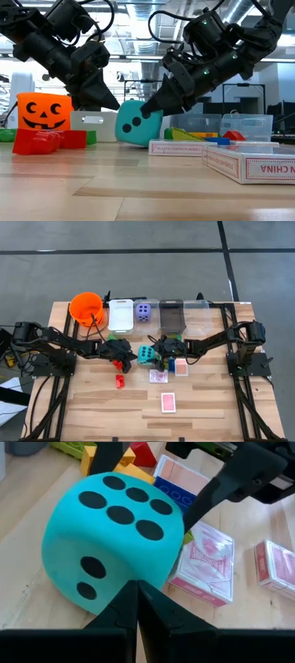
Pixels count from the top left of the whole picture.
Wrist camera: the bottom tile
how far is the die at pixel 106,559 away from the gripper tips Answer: about 2.4 centimetres
